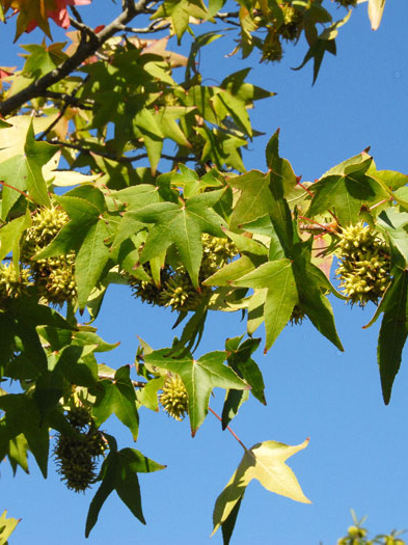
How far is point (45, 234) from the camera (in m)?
2.803
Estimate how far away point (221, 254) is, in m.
2.818
